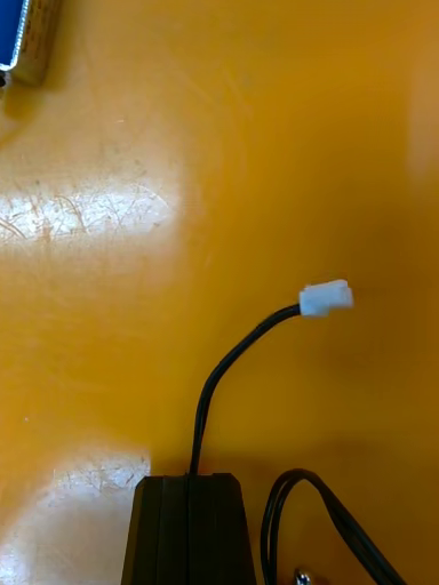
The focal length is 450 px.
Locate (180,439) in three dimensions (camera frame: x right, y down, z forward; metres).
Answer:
(-0.009, 0.035, 0.107)

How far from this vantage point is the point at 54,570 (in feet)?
0.371

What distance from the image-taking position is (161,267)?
0.099 meters

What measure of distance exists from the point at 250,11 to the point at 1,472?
4.71 inches

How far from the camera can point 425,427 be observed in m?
0.108

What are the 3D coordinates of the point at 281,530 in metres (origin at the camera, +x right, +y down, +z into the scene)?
(0.015, 0.058, 0.112)

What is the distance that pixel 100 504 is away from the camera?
0.361 ft

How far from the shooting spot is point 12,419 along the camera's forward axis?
0.105 metres

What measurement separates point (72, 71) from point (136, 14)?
0.058 feet

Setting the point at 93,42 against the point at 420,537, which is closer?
the point at 93,42

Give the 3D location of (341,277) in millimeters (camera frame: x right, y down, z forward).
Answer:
(27, -3, 101)

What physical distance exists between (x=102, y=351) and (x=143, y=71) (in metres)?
0.062

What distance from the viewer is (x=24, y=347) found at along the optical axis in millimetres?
102

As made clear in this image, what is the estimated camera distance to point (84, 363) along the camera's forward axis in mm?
103

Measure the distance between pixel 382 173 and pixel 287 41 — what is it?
3.4 centimetres

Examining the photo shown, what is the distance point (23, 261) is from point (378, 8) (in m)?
0.092

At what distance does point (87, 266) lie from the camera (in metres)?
0.099

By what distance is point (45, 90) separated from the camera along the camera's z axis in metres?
0.092

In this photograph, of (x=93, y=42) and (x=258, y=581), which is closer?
(x=93, y=42)

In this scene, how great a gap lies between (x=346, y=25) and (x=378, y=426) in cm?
8.8
